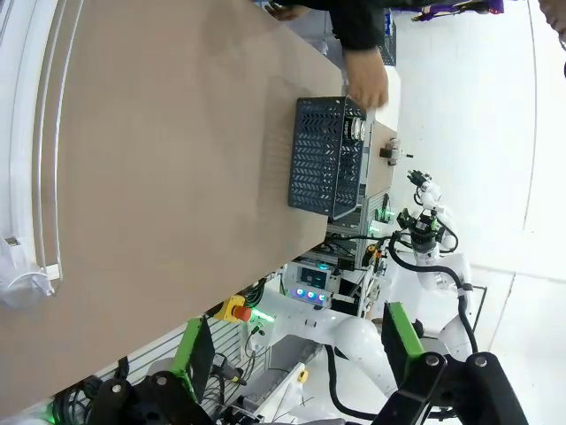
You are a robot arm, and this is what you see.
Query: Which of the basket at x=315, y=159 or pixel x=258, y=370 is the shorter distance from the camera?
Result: It looks like the basket at x=315, y=159 is nearer.
